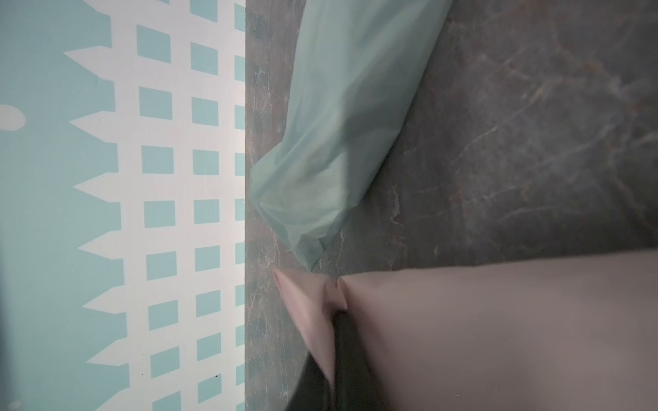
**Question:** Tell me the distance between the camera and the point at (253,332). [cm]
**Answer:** 27.6

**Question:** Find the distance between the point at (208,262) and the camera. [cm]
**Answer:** 31.6

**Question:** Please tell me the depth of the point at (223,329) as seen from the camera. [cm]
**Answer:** 33.6

